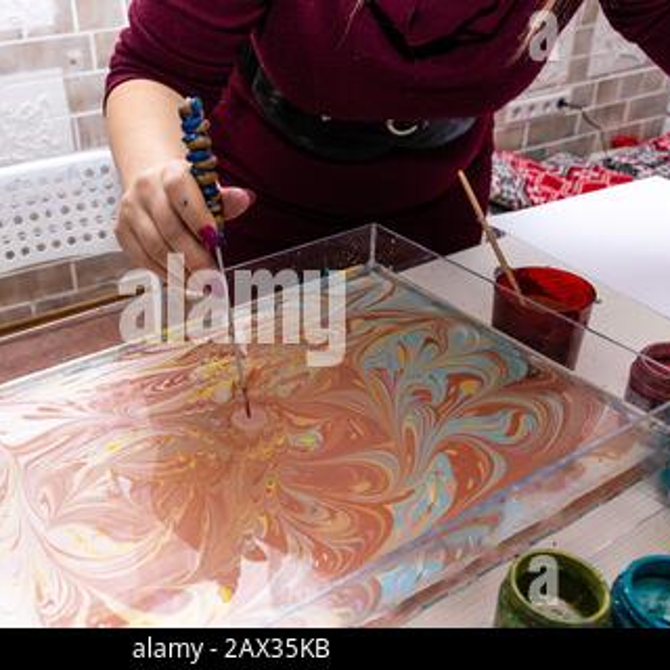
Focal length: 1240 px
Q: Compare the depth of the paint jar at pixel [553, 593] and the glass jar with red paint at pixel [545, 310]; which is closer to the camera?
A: The paint jar
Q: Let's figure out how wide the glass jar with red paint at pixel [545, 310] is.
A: Approximately 0.083 m
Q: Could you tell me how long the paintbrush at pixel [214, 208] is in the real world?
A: Approximately 0.235 m
